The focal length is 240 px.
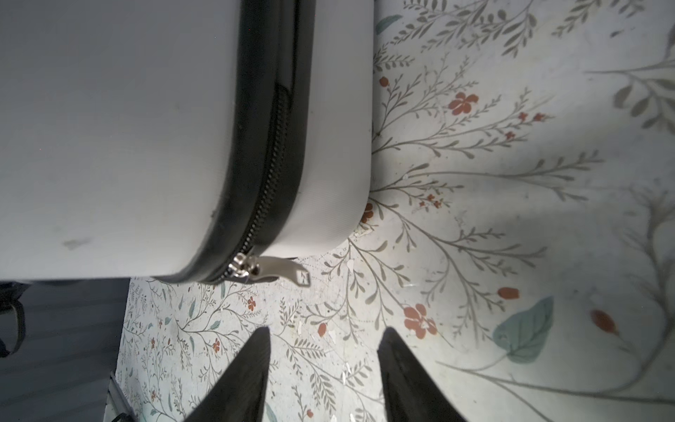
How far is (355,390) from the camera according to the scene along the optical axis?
0.164 meters

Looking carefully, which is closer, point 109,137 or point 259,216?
point 109,137

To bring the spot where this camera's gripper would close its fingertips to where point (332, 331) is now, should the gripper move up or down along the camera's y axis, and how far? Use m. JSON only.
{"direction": "down", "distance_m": 0.040}

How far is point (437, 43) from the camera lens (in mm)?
161

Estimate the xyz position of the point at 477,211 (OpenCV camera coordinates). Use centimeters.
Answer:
(8.5, 0.3, 13.1)

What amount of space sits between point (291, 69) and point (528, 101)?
0.123 metres

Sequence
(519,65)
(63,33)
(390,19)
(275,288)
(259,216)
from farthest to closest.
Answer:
(275,288)
(390,19)
(519,65)
(259,216)
(63,33)

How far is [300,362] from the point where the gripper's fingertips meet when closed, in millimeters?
129

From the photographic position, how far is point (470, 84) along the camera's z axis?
0.143 meters

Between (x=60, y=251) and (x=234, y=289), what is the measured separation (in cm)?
23.9

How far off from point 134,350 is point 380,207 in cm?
62.2

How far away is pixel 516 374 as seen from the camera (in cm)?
11.1

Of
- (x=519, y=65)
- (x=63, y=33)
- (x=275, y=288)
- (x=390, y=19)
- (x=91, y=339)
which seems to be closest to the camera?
(x=63, y=33)

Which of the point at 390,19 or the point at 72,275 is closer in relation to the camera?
the point at 72,275

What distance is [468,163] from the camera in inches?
5.43

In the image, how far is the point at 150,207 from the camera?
2.67 inches

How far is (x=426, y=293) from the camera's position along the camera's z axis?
143 mm

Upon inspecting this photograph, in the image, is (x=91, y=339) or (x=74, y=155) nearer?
(x=74, y=155)

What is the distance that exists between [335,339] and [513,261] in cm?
12.7

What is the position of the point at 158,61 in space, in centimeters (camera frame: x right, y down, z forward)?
(-4.5, -3.7, 6.4)

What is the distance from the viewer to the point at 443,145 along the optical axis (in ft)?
0.487

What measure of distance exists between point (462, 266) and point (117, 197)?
0.153 metres

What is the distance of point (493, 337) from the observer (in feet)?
0.390

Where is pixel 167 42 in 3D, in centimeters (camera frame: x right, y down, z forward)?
(-4.4, -4.3, 6.5)

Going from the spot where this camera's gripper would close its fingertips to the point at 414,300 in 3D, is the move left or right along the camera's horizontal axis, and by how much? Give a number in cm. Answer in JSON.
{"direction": "right", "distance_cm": 5.6}

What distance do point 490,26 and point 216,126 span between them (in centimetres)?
16.6

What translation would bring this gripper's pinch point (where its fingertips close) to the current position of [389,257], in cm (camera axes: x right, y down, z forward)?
(4.4, -1.8, 6.7)
